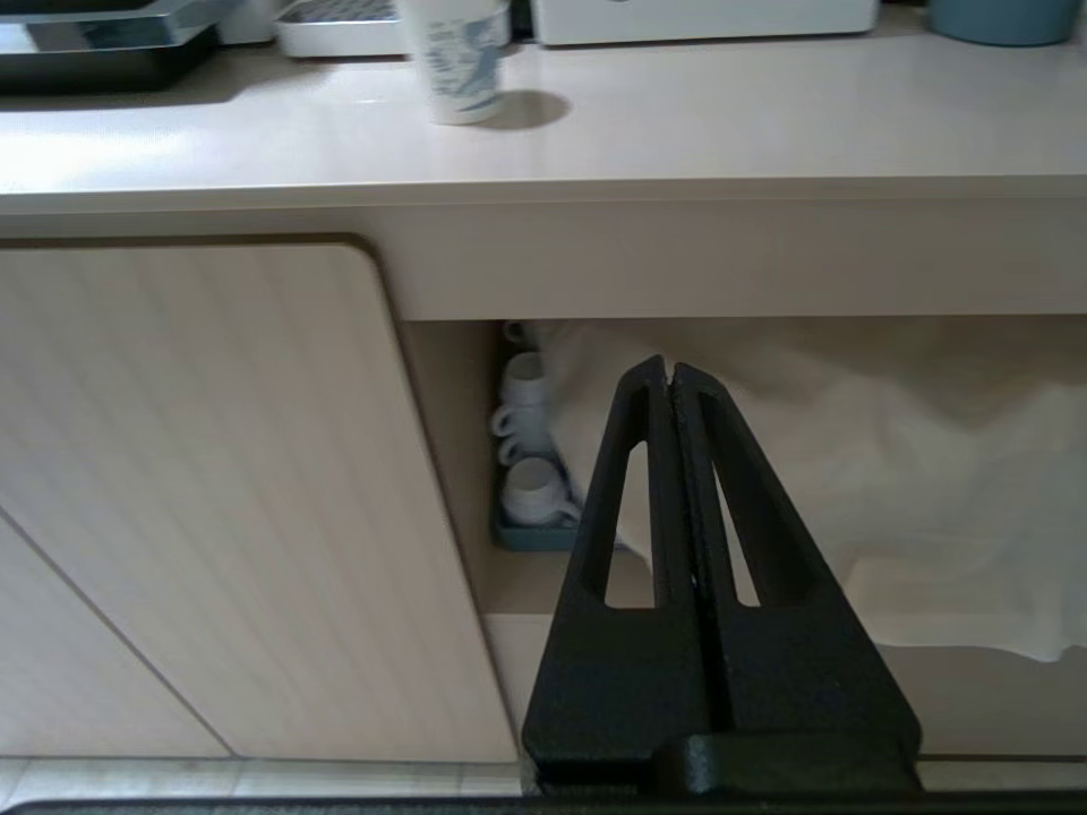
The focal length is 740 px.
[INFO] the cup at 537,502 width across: 75 mm
